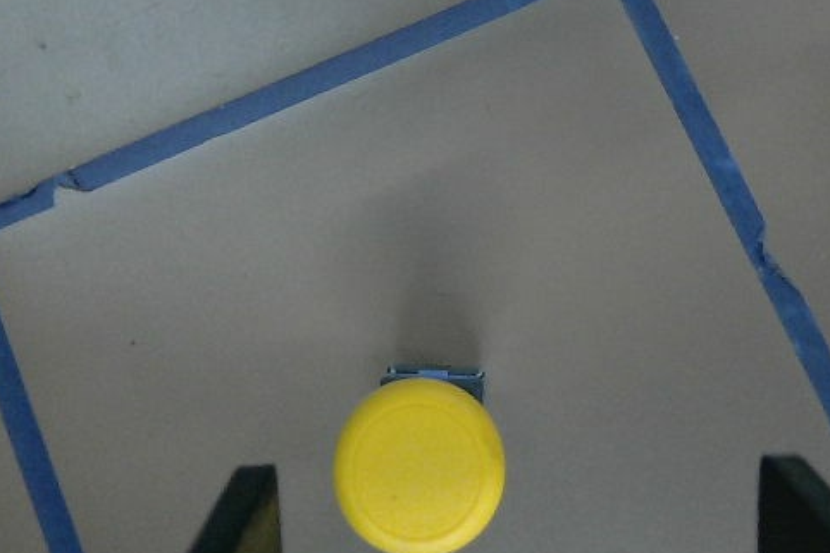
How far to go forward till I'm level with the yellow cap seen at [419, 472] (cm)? Depth-wise, along the approach, the yellow cap seen at [419, 472] lies in front of the fingers by 2.0 centimeters.
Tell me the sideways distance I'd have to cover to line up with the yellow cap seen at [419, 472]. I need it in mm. I need to move sideways to line up with the yellow cap seen at [419, 472], and the move is 20 millimeters left.
